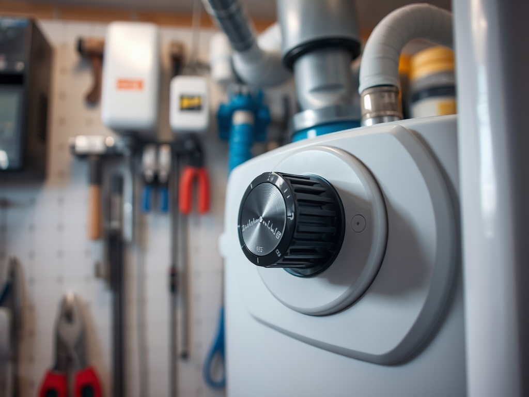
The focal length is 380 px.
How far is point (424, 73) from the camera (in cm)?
54.6
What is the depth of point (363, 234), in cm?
25.8
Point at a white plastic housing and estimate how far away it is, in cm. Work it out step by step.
Position in the image: (130, 78)
Opposite edges: (130, 131), (131, 22)
Size in pixels = sqrt((131 - 130)**2 + (131 - 22)**2) = 109 px
Physical size ~ 18.4 cm
Depth = focal length * physical size / size in pixels = 380 * 18.4 / 109 = 64.1 cm
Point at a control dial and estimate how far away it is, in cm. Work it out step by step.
Position in the image: (291, 223)
Opposite edges: (240, 202), (341, 244)
Size in pixels = sqrt((341 - 240)**2 + (244 - 202)**2) = 109 px
Physical size ~ 7.4 cm
Depth = focal length * physical size / size in pixels = 380 * 7.4 / 109 = 25.8 cm
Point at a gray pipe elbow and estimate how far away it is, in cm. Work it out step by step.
Position in the image: (398, 37)
Opposite edges: (358, 89), (441, 9)
Size in pixels = sqrt((441 - 358)**2 + (89 - 9)**2) = 115 px
Physical size ~ 9.9 cm
Depth = focal length * physical size / size in pixels = 380 * 9.9 / 115 = 32.7 cm
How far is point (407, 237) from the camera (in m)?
0.247
